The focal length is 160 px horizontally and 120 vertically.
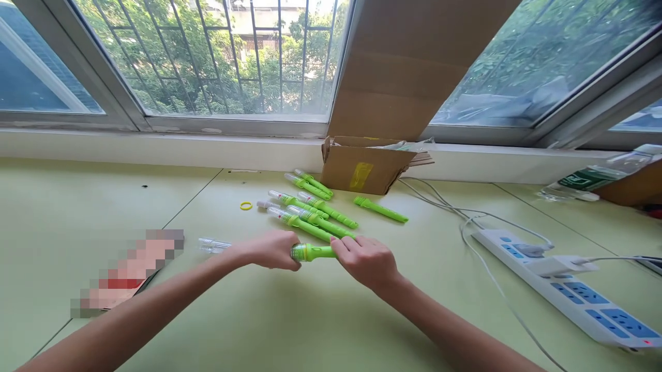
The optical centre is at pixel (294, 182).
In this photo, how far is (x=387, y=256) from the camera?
0.231 metres

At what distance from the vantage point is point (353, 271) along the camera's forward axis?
0.235 meters

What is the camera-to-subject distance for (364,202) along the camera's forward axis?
44.2 cm

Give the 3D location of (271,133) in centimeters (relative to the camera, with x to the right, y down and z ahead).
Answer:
(-7.9, -22.6, 56.5)

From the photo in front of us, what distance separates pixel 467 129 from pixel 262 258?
82.6cm

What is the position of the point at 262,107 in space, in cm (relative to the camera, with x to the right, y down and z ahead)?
(-101.0, -314.1, 511.4)

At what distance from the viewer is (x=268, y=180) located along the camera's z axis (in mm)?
552

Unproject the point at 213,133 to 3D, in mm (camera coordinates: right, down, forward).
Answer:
(-295, -235, 588)

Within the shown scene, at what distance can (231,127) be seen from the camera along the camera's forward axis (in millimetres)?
552

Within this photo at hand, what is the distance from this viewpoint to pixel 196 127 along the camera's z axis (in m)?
0.570

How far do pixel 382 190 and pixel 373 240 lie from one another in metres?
0.279

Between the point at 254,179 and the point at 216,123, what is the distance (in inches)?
11.06

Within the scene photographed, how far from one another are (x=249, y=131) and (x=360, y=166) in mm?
399

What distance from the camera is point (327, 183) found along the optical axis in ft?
1.679

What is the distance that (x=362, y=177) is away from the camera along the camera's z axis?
0.470 meters

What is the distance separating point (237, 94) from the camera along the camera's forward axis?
4.652m
